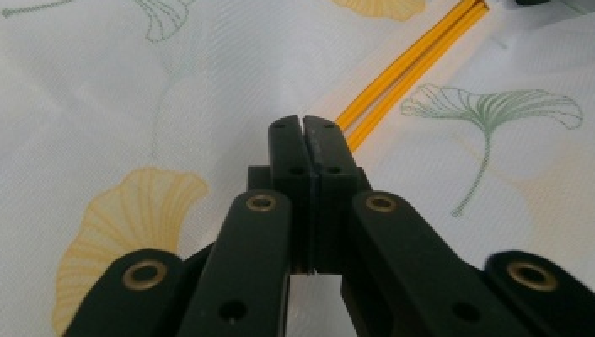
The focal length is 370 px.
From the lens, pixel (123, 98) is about 0.118 m away.
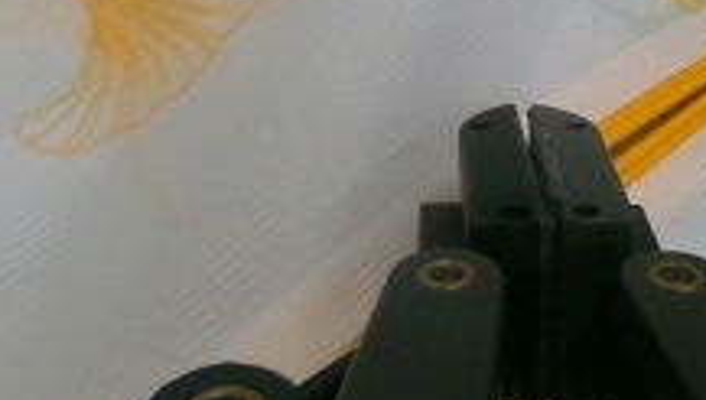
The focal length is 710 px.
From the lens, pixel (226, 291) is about 0.121 m away.
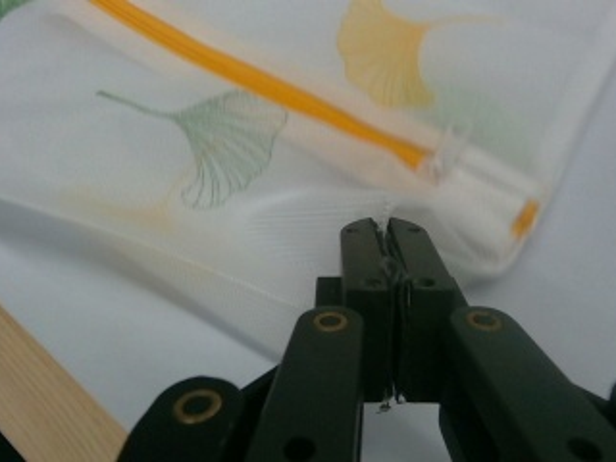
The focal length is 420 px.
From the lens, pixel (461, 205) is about 0.127 m away.
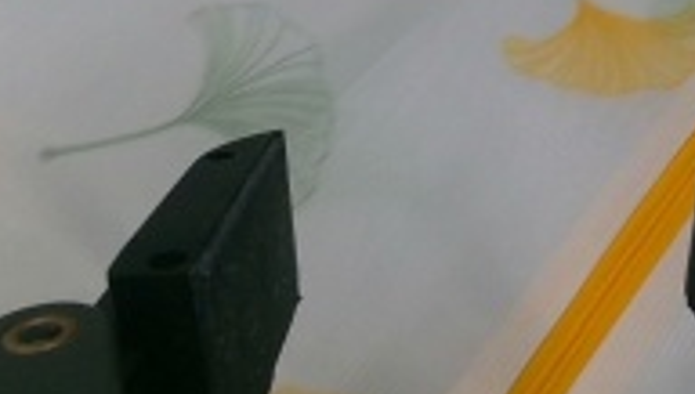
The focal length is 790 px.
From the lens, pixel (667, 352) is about 0.161 m away.
